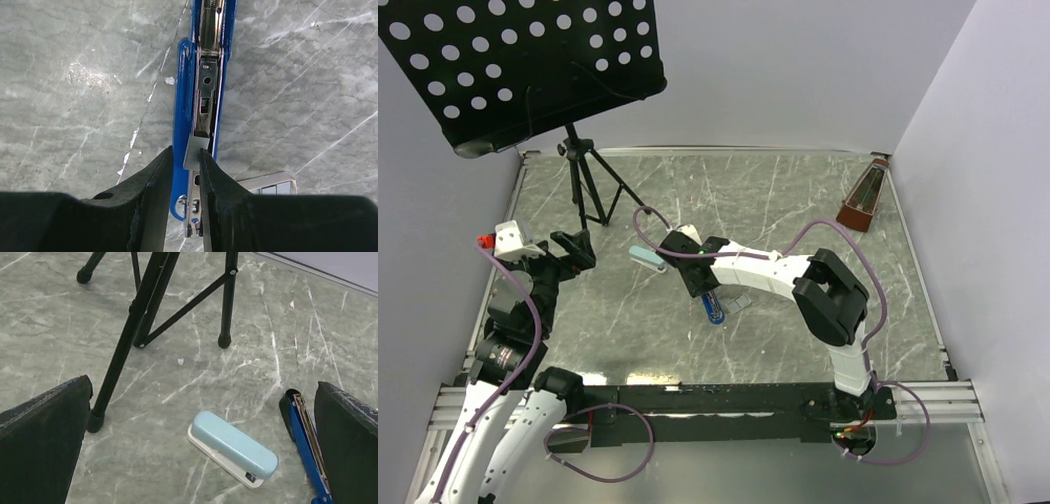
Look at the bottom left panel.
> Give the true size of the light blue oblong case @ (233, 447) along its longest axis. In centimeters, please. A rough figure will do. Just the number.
10
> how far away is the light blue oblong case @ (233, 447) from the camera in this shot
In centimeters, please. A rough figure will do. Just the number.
42
